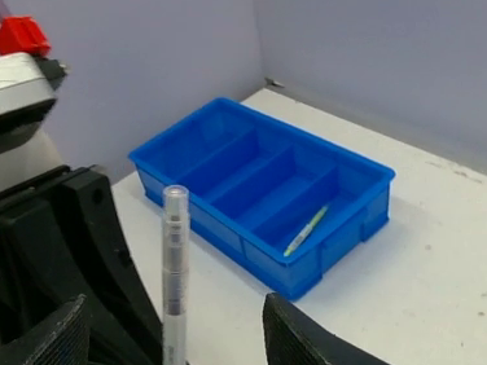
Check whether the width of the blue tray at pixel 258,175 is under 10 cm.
Nope
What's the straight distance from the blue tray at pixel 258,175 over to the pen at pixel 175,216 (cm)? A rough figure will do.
Somewhere around 57 cm.
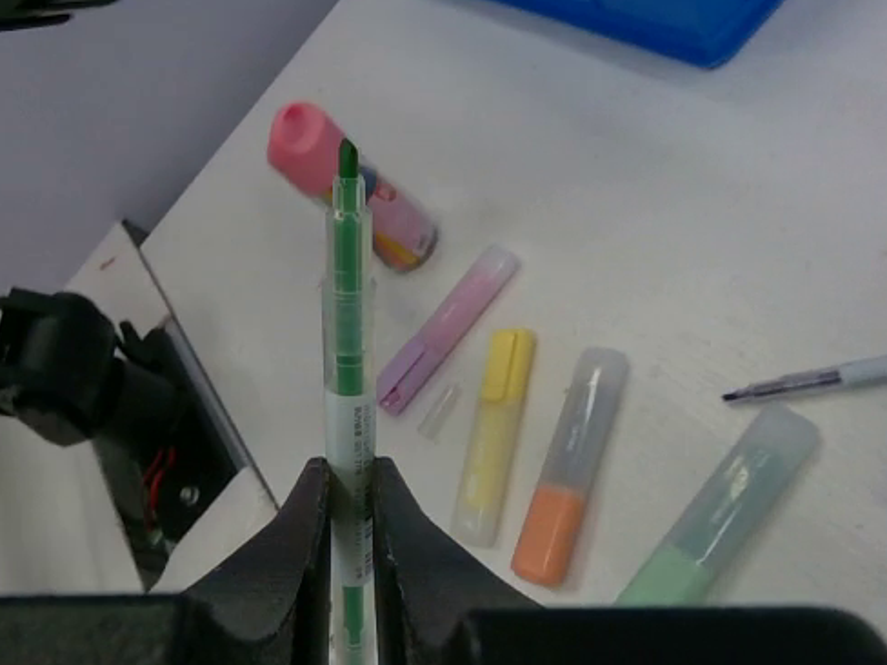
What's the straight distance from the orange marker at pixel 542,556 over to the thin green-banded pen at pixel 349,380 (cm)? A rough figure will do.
Somewhere around 22 cm.
